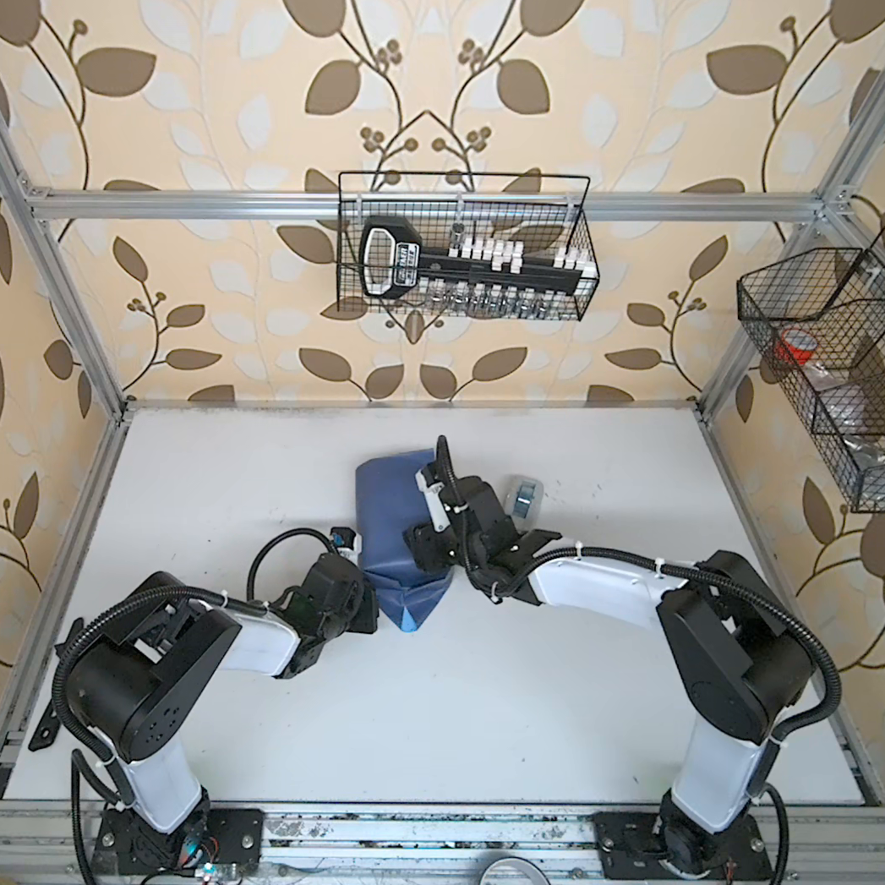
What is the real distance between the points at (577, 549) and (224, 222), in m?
0.729
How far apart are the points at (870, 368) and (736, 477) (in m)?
0.389
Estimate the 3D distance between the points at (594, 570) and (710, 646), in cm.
13.2
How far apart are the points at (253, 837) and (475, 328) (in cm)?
86.0
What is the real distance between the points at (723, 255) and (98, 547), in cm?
114.0
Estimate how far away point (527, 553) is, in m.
0.687
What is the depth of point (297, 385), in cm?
122.2
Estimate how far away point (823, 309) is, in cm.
90.5
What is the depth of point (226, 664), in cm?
52.5
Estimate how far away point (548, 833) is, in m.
0.764
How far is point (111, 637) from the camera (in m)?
0.502
